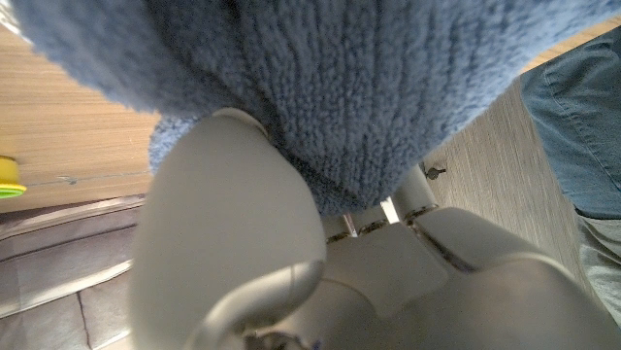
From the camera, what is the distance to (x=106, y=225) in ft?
2.00

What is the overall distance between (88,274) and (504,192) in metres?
2.03

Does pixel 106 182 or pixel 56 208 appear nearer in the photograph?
pixel 106 182

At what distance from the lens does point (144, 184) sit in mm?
532

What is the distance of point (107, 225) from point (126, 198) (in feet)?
0.26

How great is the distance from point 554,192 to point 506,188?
21.1 cm

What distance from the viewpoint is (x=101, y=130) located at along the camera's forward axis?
0.24 m

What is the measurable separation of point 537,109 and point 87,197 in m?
1.23

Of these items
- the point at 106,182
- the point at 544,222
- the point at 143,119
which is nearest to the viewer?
the point at 143,119

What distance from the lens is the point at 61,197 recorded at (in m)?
0.50

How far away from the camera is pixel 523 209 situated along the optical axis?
51.38 inches

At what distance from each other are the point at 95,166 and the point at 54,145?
0.11 meters

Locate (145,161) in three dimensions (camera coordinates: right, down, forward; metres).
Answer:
(-0.277, -0.031, 0.370)

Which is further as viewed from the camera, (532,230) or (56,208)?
(532,230)

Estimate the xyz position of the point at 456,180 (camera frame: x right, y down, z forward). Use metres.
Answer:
(1.173, -0.009, 1.690)

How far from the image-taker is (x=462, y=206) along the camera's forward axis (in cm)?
167.9

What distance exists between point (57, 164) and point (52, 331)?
0.50 meters

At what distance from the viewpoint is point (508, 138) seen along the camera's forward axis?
1.32 meters

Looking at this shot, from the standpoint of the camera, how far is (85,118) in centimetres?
20.7

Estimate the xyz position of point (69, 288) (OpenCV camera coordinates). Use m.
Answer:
(-0.611, 0.252, 0.556)

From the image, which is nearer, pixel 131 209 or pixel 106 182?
pixel 106 182

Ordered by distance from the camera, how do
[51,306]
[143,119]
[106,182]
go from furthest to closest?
[51,306]
[106,182]
[143,119]

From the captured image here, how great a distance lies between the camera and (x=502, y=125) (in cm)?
134.3
